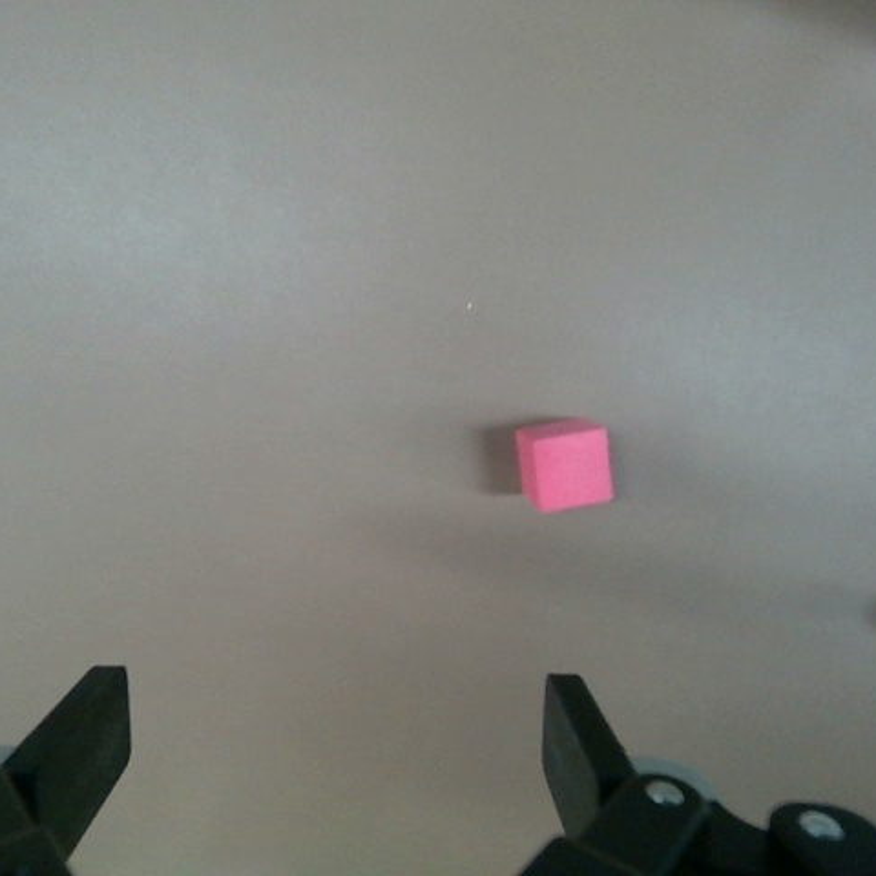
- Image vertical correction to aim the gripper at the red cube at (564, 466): up
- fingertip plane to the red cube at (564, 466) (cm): 39.6
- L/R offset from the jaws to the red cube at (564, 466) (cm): right: 15.4
